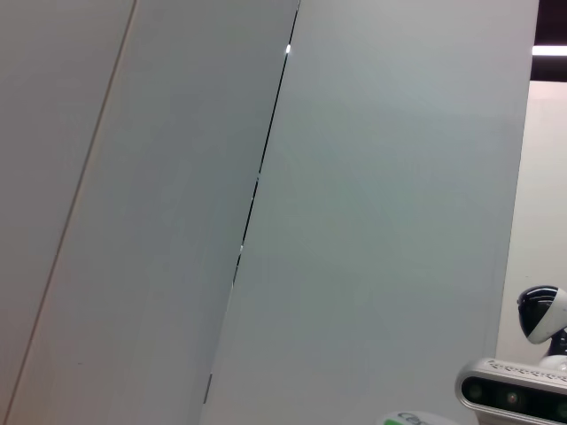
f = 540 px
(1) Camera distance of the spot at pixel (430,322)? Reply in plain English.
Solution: I'd estimate 0.775m.
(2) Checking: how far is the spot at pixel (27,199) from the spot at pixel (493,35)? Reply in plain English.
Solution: Roughly 0.732m in a straight line.
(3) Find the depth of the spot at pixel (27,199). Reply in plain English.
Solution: The depth is 0.447m.
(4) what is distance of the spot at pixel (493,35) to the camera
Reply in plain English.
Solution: Looks like 0.857m.
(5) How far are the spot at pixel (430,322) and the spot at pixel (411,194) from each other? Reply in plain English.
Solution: Somewhere around 0.194m.
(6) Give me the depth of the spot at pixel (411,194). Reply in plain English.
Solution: About 0.830m.
